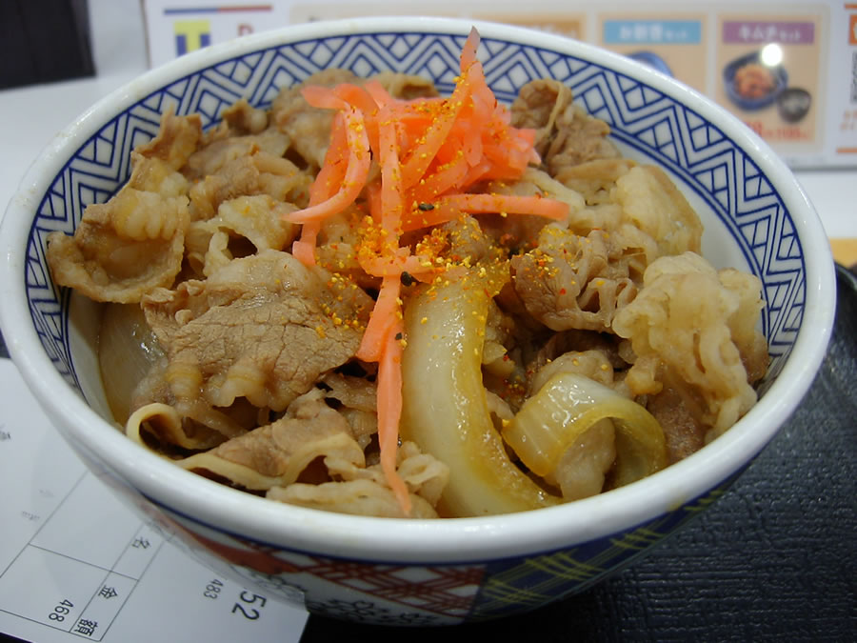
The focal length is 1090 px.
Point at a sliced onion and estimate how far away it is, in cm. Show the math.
Pixel: (459, 404)
Endpoints: (427, 290), (489, 512)
Size in pixels = √((489 - 427)² + (512 - 290)²) = 230 px
Actual size ≈ 4.0 cm
Distance from the camera = focal length · actual size / size in pixels = 1090 · 4.0 / 230 = 19.0 cm
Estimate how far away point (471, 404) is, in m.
0.187
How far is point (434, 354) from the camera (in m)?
0.192
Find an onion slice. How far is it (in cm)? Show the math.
Pixel: (577, 418)
Endpoints: (516, 414), (665, 441)
Size in pixels = √((665 - 516)² + (441 - 414)²) = 151 px
Actual size ≈ 2.6 cm
Distance from the camera = focal length · actual size / size in pixels = 1090 · 2.6 / 151 = 18.8 cm
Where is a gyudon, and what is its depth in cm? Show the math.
Pixel: (413, 301)
Endpoints: (53, 267), (762, 341)
Size in pixels = √((762 - 53)² + (341 - 267)²) = 713 px
Actual size ≈ 13.3 cm
Distance from the camera = focal length · actual size / size in pixels = 1090 · 13.3 / 713 = 20.3 cm
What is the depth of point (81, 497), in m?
0.225
